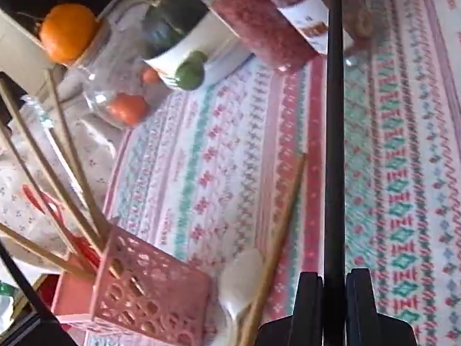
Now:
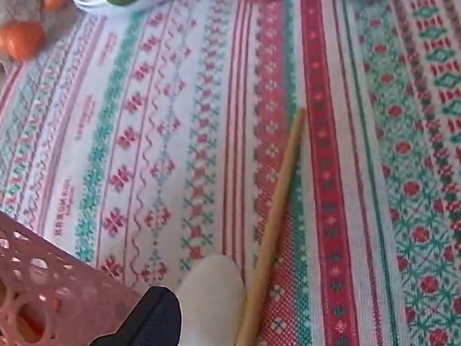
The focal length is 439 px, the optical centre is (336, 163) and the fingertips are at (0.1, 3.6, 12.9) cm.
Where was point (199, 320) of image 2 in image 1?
[235, 285]
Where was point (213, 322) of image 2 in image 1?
[243, 286]
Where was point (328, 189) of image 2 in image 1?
[313, 204]
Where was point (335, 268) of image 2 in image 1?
[311, 252]
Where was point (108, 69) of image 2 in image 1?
[192, 130]
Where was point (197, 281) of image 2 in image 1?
[238, 263]
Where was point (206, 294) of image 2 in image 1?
[241, 270]
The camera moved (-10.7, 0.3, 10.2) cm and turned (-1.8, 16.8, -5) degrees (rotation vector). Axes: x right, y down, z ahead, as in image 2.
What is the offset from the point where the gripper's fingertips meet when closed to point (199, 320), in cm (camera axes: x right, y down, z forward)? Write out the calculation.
Same point in image 1: (235, 285)
Lens distortion: noticeable, but triangulation still works here
Corrected for the turn = (235, 285) rotated by (1.8, -16.8, 5) degrees = (75, 268)
Disparity in x = 75 - 199 = -124 px
Pixels from centre = 75 - 336 = -261 px
Depth = (focal length * move right - pixels from centre * move ahead) / disparity = (439 * (-10.7) - (-261) * 10.2) / (-124) = (-4697.3 - (-2662.2)) / (-124) = -2035.1 / (-124) = 16.4 cm
Right of the camera ≈ -5.6 cm
Down from the camera ≈ 6.4 cm
From the fingertips = (right, down, depth) - fingertips = (-5.6, 6.4, 16.4) - (0.1, 3.6, 12.9) = (-5.7, 2.8, 3.5) cm
Is that point where the fingertips would close? no
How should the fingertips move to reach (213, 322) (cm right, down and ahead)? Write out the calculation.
Same point in image 1: (243, 286)
Lens distortion: noticeable, but triangulation still works here
Corrected for the turn = (243, 286) rotated by (1.8, -16.8, 5) degrees = (85, 269)
Disparity in x = 85 - 213 = -128 px
Pixels from centre = 85 - 336 = -251 px
Depth = (focal length * move right - pixels from centre * move ahead) / disparity = (439 * (-10.7) - (-251) * 10.2) / (-128) = (-4697.3 - (-2560.2)) / (-128) = -2137.1 / (-128) = 16.7 cm
Right of the camera ≈ -5.0 cm
Down from the camera ≈ 6.5 cm
From the fingertips = (right, down, depth) - fingertips = (-5.0, 6.5, 16.7) - (0.1, 3.6, 12.9) = (-5.1, 2.9, 3.8) cm
Is that point where the fingertips would close? no
